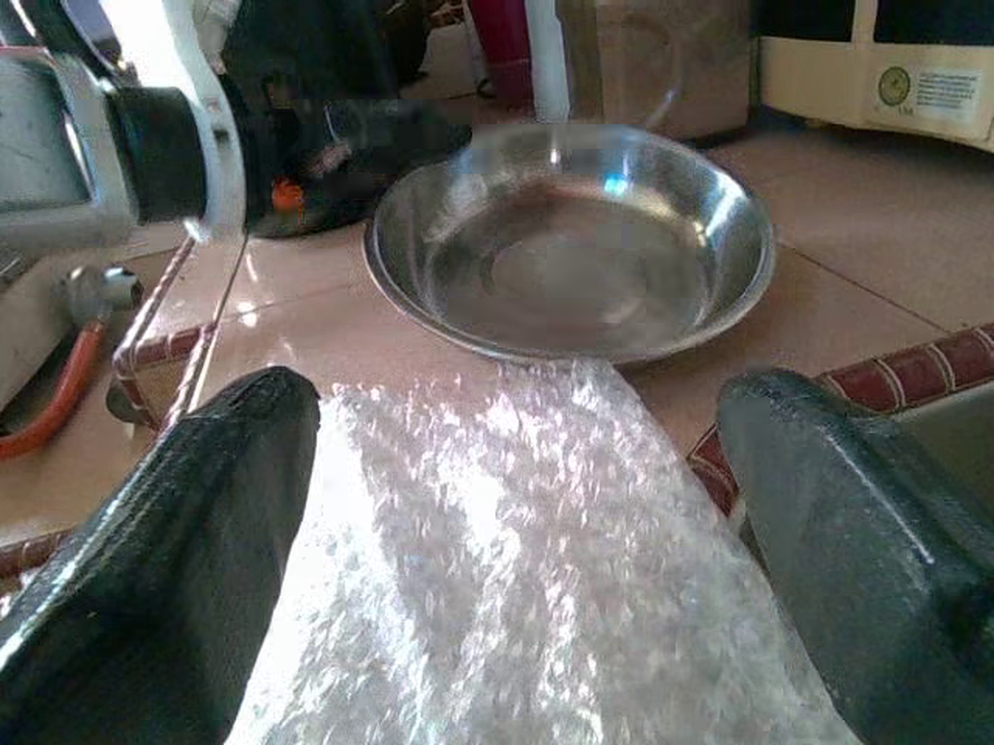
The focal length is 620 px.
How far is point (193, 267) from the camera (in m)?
0.45
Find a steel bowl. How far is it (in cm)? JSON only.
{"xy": [556, 241], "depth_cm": 30.1}
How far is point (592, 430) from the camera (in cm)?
16.1
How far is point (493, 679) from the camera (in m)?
0.11
